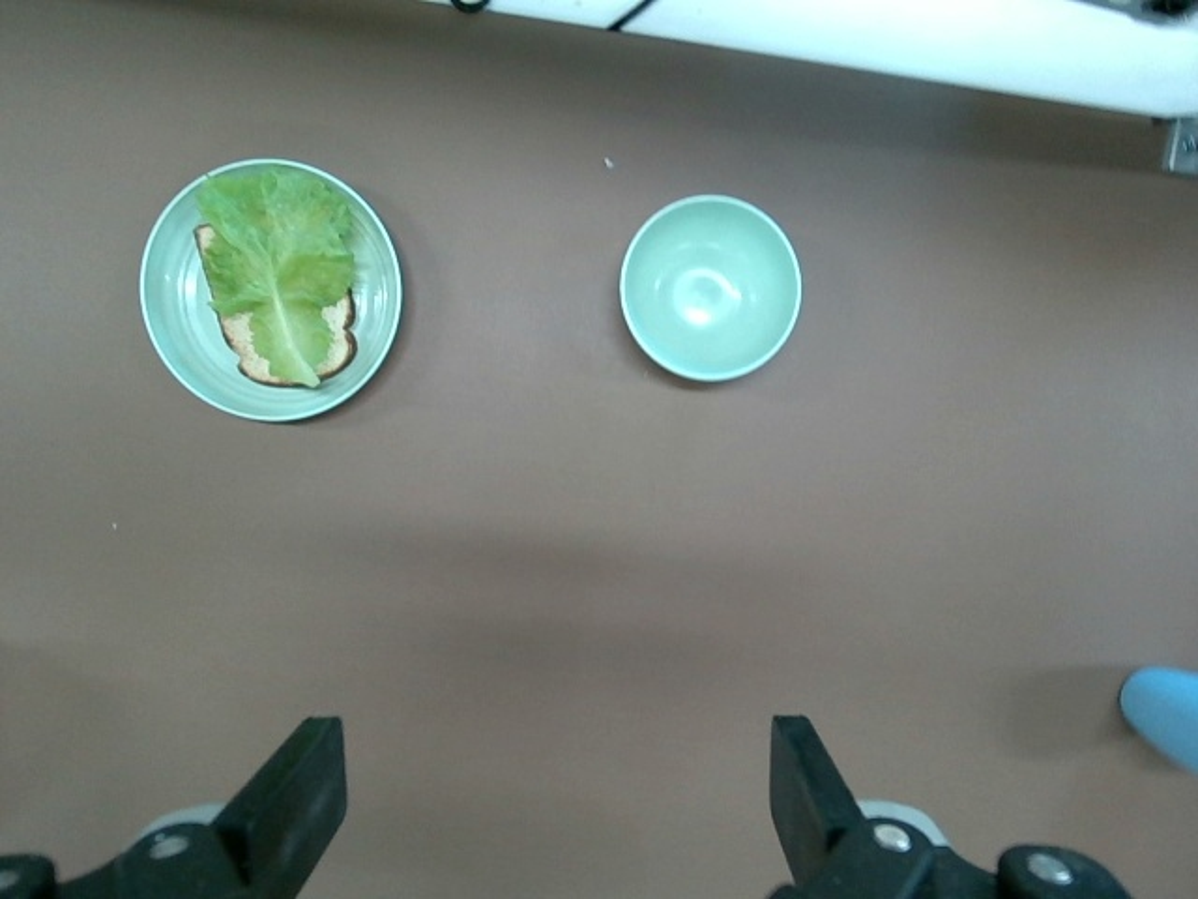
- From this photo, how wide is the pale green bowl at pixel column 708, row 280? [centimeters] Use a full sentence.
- The width of the pale green bowl at pixel column 708, row 280 is 13.5 cm.
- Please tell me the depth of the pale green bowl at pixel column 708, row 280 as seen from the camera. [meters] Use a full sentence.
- The estimated depth of the pale green bowl at pixel column 708, row 280 from the camera is 0.572 m.
